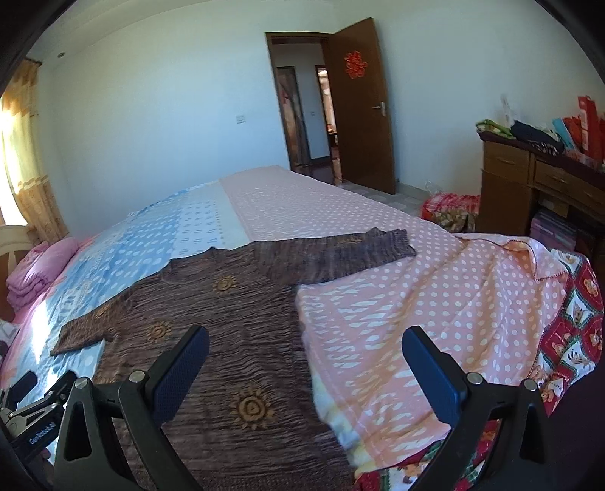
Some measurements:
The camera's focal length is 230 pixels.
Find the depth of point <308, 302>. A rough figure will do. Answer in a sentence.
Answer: It's roughly 0.4 m from the lens.
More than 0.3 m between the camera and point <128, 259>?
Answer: Yes
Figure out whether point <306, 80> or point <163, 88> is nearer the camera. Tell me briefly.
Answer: Point <163, 88>, it seems.
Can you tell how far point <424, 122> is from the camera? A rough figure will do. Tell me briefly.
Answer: Depth: 1.6 m.
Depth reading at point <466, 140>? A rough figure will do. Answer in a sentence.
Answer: I'd estimate 1.3 m.
